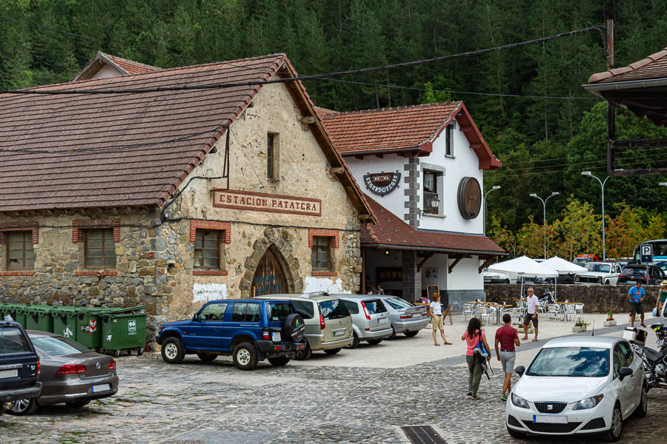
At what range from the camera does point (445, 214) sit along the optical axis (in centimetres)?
3950

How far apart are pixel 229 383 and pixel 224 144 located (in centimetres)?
982

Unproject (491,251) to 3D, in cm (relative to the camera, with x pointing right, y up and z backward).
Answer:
(758, -140, -4038)

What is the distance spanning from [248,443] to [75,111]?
20.3m

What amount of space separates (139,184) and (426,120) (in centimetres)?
1775

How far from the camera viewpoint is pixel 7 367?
492 inches

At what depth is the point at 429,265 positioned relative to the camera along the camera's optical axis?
39.5 meters

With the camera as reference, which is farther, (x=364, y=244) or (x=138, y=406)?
(x=364, y=244)

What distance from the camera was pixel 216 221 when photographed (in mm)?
25891

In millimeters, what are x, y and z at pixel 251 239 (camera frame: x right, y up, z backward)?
(-2641, -562, -27188)

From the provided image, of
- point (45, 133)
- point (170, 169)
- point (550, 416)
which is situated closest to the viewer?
point (550, 416)

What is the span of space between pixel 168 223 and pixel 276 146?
224 inches

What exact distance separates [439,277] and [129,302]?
1864 centimetres

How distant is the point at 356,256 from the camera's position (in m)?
31.8

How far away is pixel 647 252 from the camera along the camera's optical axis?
31641mm

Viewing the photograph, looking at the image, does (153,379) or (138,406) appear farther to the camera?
(153,379)

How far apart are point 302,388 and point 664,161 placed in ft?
219

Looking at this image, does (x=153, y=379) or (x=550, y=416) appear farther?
(x=153, y=379)

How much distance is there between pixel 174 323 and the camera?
72.2 feet

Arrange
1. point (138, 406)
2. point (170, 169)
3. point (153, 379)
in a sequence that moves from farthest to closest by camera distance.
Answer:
point (170, 169), point (153, 379), point (138, 406)

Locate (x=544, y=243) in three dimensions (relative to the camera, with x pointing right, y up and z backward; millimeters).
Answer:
(17771, -1843, -71062)

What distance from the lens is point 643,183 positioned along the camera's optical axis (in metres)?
76.9

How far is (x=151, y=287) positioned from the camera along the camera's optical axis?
2405 centimetres
